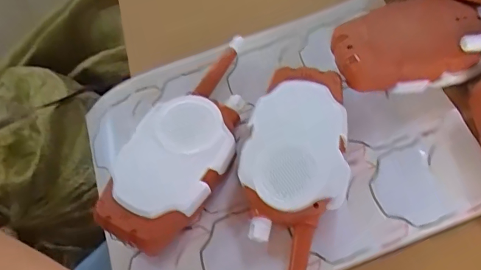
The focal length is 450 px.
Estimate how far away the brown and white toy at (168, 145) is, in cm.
31.0
